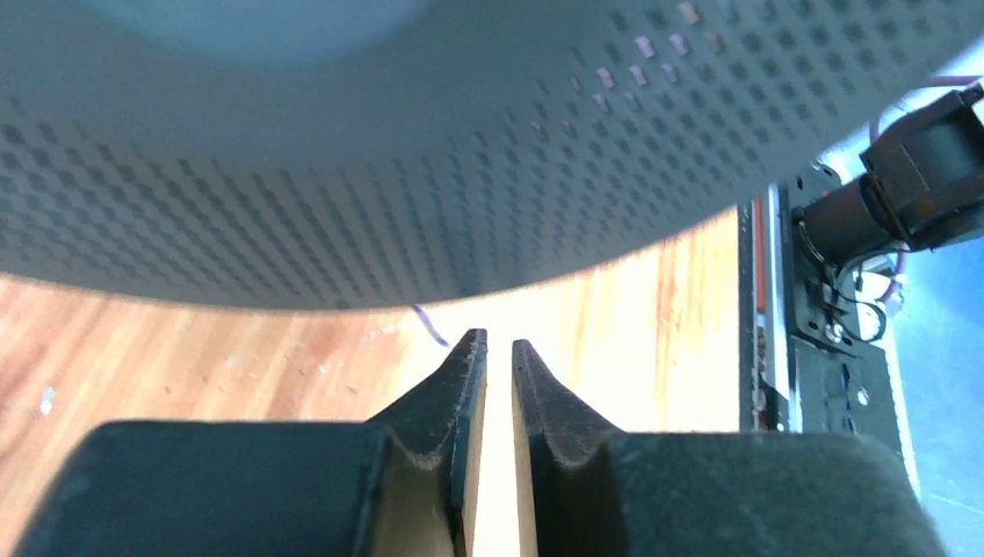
Prompt: Is the grey perforated spool within a radius of 17 cm around the gripper fingertips?
(1) Yes (2) No
Response: 1

